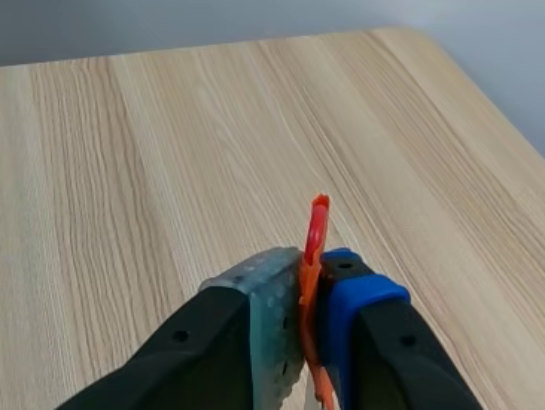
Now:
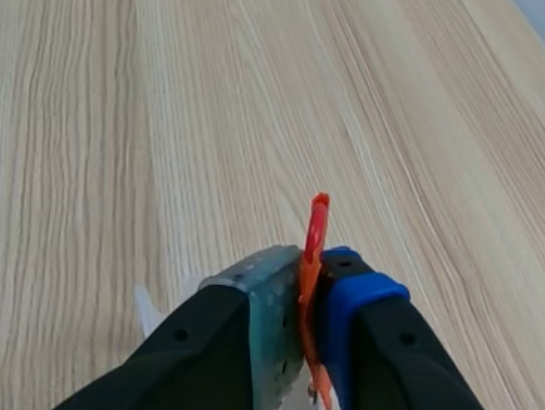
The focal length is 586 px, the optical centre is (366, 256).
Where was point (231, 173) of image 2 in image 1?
hidden
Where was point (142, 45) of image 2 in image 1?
[151, 183]
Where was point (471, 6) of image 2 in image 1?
[422, 81]
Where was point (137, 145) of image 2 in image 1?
[166, 276]
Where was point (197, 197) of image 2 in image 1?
hidden
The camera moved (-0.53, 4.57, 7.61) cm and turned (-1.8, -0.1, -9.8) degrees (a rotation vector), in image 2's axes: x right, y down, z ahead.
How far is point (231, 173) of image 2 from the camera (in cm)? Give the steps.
Same point in image 1: hidden, so can't triangulate
Depth by eye ≈ 37.5 cm
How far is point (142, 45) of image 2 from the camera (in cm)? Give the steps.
Same point in image 1: (151, 183)
Lens distortion: small
Corrected for the turn = (151, 183) rotated by (1.8, 0.1, 9.8) degrees = (168, 129)
Parallax in y = 129 - 45 = 84 px
Pixels from centre = 129 - 256 = -127 px
Depth = (focal length × move down - pixels from centre × move ahead) / parallax = (586 × 4.57 - (-127) × 7.61) / 84 = (2678.02 - (-966.47)) / 84 = 3644.49 / 84 = 43.4 cm
